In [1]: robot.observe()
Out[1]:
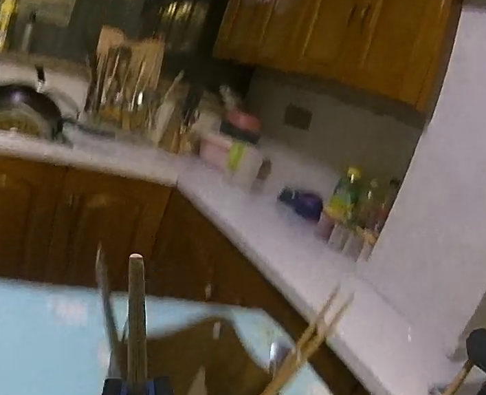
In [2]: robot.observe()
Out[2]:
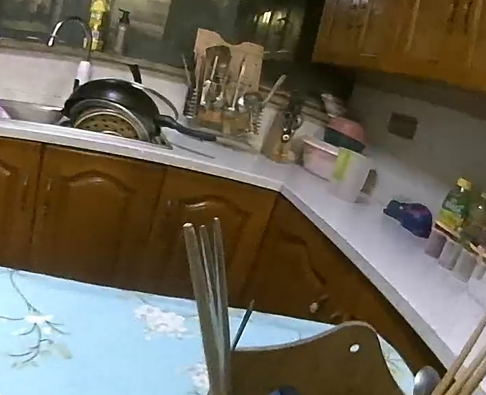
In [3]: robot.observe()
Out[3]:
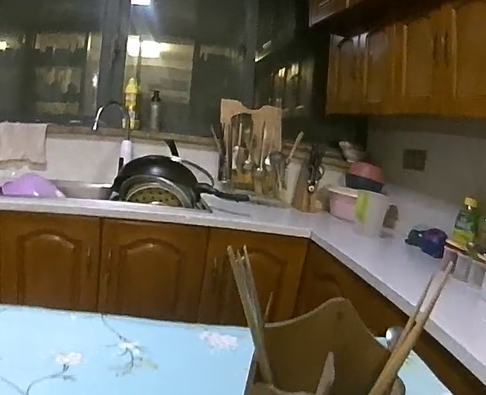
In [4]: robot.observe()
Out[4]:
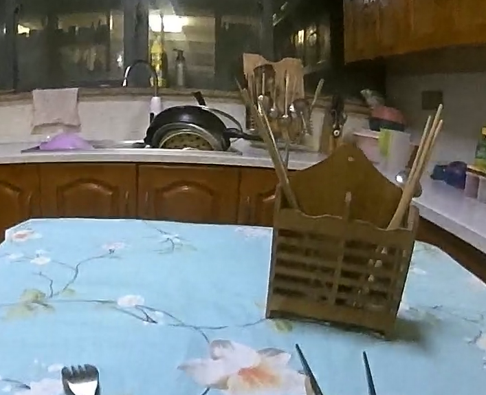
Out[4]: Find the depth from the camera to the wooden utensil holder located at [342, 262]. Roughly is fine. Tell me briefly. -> Approximately 0.41 metres.
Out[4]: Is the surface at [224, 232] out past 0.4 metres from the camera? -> yes
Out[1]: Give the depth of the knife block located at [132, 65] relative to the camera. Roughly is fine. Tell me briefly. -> Somewhere near 1.55 metres.
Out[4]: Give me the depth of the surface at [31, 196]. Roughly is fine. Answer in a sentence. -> Its depth is about 1.38 metres.
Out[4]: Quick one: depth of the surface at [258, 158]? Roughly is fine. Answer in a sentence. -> The surface at [258, 158] sits about 1.50 metres away.
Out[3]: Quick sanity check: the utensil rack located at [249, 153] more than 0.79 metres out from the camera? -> yes
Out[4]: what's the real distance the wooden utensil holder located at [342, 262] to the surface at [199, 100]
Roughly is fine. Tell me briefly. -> Straight line: 1.42 metres.
